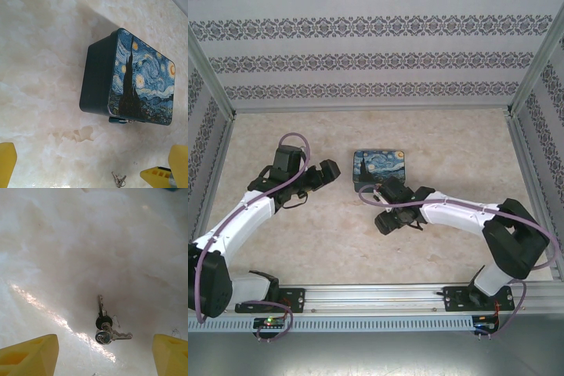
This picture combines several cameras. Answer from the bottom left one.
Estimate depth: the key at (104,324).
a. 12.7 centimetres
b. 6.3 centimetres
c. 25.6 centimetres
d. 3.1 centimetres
a
